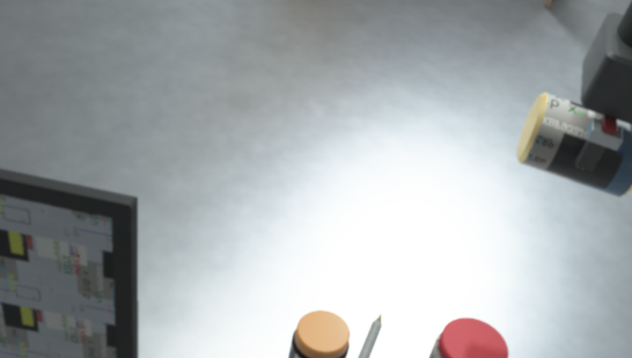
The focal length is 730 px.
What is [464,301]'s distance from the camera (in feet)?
3.11

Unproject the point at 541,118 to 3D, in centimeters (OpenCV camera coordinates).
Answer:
(21.3, -5.7, 67.2)

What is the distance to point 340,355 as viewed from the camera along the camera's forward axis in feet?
2.45

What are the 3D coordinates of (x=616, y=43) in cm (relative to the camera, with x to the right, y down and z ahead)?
(25.8, -11.6, 60.5)

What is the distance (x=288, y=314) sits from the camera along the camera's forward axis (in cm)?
89.1

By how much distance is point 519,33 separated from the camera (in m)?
1.58

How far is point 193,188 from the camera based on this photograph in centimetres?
103.9

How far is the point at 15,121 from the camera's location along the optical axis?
1.09 metres

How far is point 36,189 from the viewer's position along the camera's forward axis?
1.071 ft

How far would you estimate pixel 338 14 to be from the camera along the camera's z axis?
1.51 meters

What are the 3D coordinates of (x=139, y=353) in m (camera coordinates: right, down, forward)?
(-0.194, 0.193, 0.821)

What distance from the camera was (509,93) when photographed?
1374 millimetres
